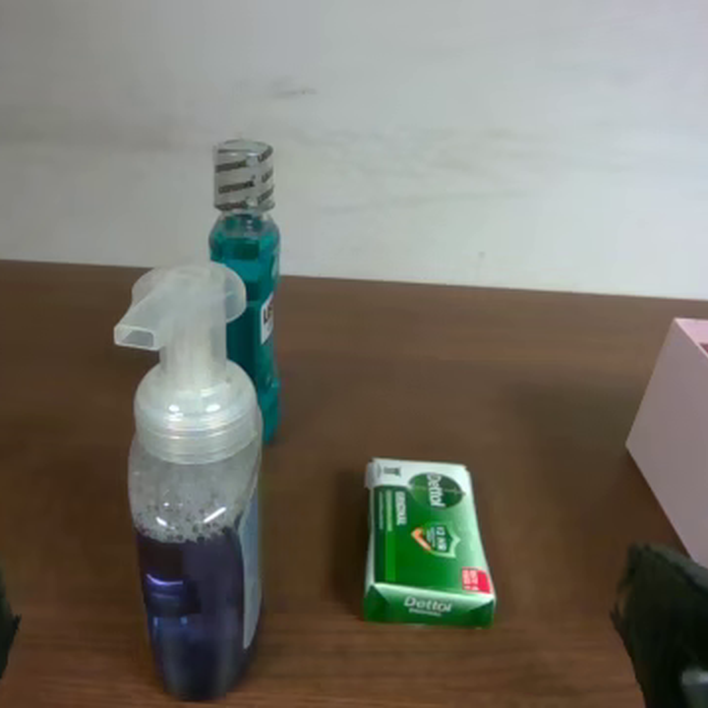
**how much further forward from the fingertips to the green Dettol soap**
14.0 centimeters.

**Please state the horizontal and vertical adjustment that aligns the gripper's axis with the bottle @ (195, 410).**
Left 3.9 centimeters, down 3.1 centimeters.

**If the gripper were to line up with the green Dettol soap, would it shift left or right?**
Right.

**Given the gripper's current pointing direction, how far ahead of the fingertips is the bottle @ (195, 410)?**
10.0 centimeters.

